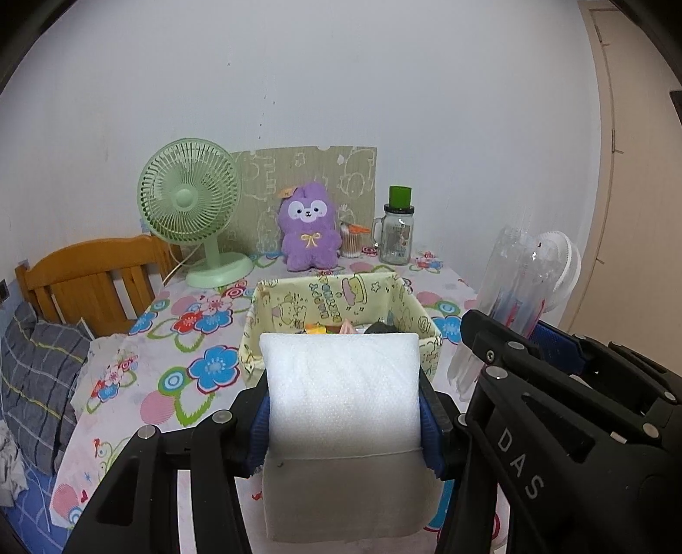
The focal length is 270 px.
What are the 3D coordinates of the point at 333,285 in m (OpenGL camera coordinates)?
(-0.010, -0.012, -0.362)

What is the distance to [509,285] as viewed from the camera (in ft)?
0.34

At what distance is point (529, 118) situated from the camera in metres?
0.64

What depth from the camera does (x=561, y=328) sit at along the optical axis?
3.322ft

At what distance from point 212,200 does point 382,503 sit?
50.4cm

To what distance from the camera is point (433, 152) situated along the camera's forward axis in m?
0.67

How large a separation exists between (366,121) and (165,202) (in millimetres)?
513

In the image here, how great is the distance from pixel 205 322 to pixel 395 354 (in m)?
0.42

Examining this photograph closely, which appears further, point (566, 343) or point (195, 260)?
point (195, 260)

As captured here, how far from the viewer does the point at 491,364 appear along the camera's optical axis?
0.307 ft

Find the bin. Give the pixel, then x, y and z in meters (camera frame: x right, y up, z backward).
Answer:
(427,341), at (0.082, -0.060, -0.239)

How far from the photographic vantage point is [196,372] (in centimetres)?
31.9

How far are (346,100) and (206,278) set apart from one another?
0.55 metres

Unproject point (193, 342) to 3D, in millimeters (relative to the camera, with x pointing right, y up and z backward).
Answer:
(-239, -103, -377)

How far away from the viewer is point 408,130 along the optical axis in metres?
0.64

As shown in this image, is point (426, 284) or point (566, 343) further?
point (426, 284)

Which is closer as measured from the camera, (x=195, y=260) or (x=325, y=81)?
(x=325, y=81)

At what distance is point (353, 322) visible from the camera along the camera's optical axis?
385 millimetres
